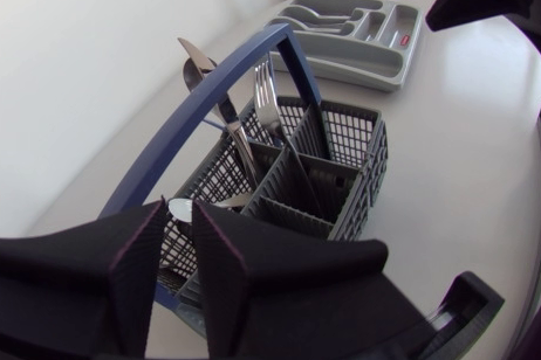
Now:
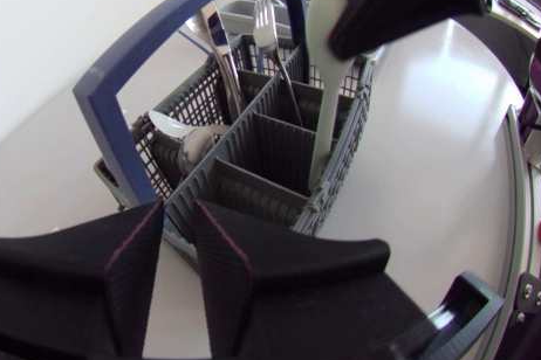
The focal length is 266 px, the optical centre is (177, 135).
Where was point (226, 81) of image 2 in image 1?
[241, 152]
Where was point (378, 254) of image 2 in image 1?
on the gripper
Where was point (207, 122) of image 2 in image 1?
[228, 194]
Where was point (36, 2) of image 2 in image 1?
[65, 66]
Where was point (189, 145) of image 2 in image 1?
hidden
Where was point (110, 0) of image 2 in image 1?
[136, 49]
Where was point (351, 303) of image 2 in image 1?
on the gripper
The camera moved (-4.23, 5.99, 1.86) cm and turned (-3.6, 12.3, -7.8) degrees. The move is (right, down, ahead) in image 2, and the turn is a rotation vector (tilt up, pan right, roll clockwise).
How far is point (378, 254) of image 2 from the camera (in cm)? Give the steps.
Same point in image 1: it moves with the camera, so can't triangulate
Depth ~ 3.6 cm
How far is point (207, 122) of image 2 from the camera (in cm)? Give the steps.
Same point in image 1: (228, 194)
Lens distortion: small
Without the rotation = (228, 194) rotated by (3.6, -12.3, 7.8) degrees = (163, 178)
Parallax in y = 178 - 122 = 56 px
Pixels from centre = 178 - 135 = 43 px
Depth = (focal length * move down - pixels from centre * move ahead) / parallax = (266 * 5.99 - 43 * 1.86) / 56 = (1593.34 - 79.98) / 56 = 1513.36 / 56 = 27.0 cm
